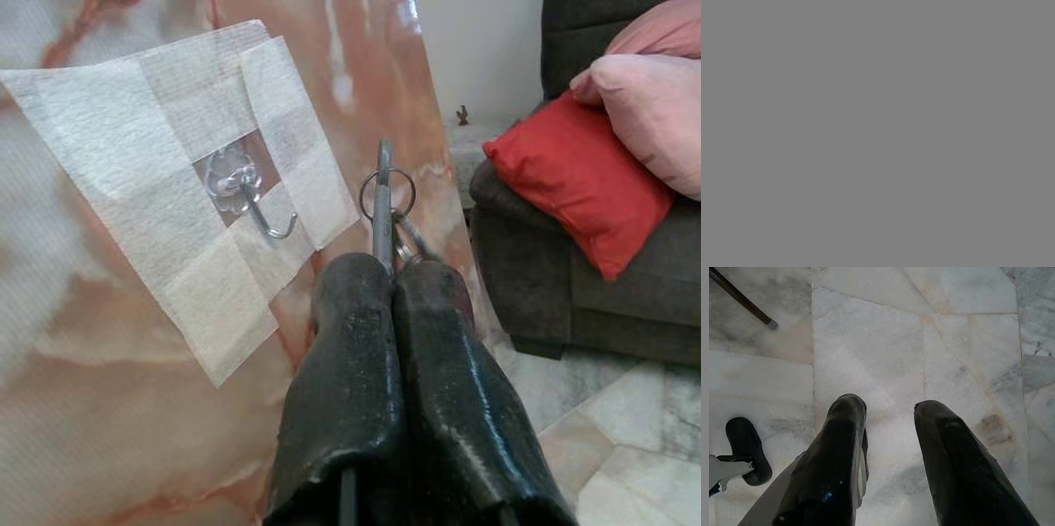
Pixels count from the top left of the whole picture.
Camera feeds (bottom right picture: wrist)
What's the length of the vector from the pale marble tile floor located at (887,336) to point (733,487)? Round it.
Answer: The distance from the pale marble tile floor located at (887,336) to point (733,487) is 23 inches.
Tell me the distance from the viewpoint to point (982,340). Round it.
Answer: Point (982,340) appears at a camera distance of 25 inches.
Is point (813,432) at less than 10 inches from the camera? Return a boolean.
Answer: False
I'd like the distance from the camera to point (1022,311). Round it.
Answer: The distance between the lens and point (1022,311) is 26 inches.
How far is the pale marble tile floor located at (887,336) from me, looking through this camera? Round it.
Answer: By my estimate, the pale marble tile floor located at (887,336) is 24 inches from the camera.
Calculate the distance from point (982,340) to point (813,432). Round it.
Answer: The 3D distance between point (982,340) and point (813,432) comes to 22 inches.
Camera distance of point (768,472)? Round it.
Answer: The camera sees point (768,472) at a depth of 23 inches.
